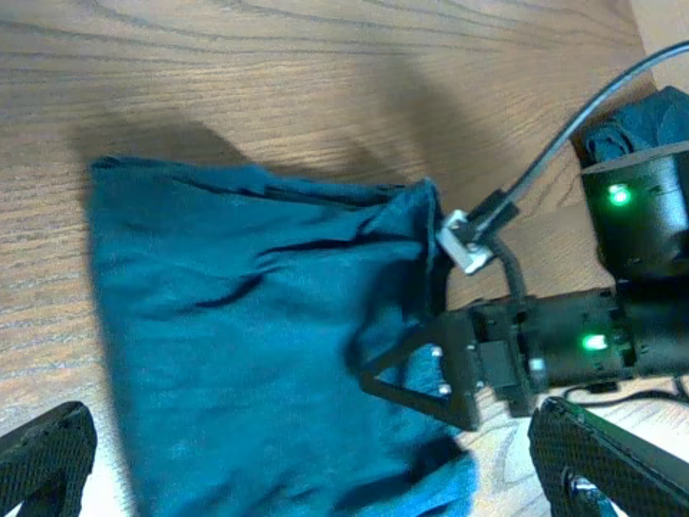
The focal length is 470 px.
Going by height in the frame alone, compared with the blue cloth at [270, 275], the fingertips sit lower.
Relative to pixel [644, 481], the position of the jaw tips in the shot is higher.
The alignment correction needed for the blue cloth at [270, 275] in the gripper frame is 3 cm to the left and 8 cm down.
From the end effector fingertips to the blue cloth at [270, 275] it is 24 cm.
